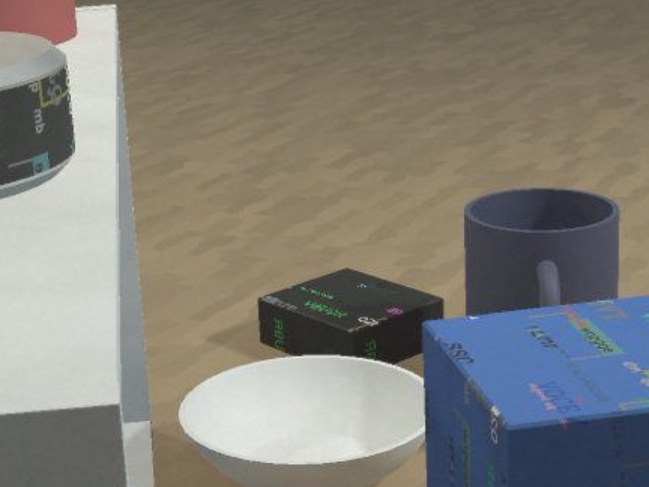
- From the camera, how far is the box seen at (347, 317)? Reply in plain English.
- The camera is separated from the box seen at (347, 317) by 33.2 inches.
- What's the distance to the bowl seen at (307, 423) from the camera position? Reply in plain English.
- From where the picture was taken, the bowl seen at (307, 423) is about 30.1 inches away.
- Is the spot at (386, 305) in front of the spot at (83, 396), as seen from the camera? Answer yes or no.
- no
